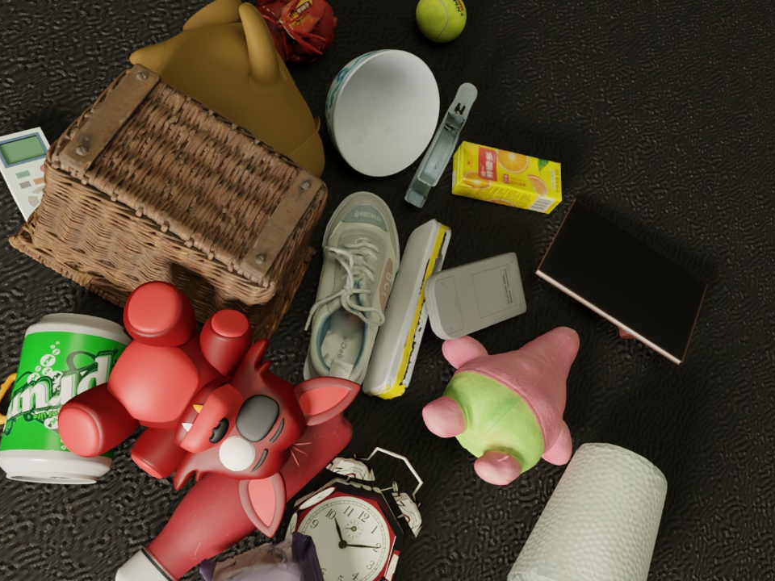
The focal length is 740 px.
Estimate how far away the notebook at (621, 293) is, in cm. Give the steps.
Edge pixels: (554, 236), (695, 326)
Physical size ~ 21.2 cm
Size in the image = sqrt((695 - 554)**2 + (326 - 236)**2) = 167 px
Distance from the camera = focal length * physical size / size in the image = 740 * 21.2 / 167 = 93.9 cm
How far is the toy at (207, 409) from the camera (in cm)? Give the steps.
Edge pixels: (70, 399), (280, 523)
Physical size ~ 20.6 cm
Size in the image = sqrt((280 - 70)**2 + (523 - 399)**2) = 244 px
Distance from the camera = focal length * physical size / size in the image = 740 * 20.6 / 244 = 62.5 cm
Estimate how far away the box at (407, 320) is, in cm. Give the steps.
Edge pixels: (434, 219), (382, 398)
Physical size ~ 20.5 cm
Size in the image = sqrt((434 - 382)**2 + (398 - 219)**2) = 186 px
Distance from the camera = focal length * physical size / size in the image = 740 * 20.5 / 186 = 81.6 cm
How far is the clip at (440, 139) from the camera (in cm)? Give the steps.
Edge pixels: (473, 84), (413, 206)
Physical size ~ 16.7 cm
Size in the image = sqrt((473 - 413)**2 + (206 - 84)**2) = 136 px
Distance from the camera = focal length * physical size / size in the image = 740 * 16.7 / 136 = 90.9 cm
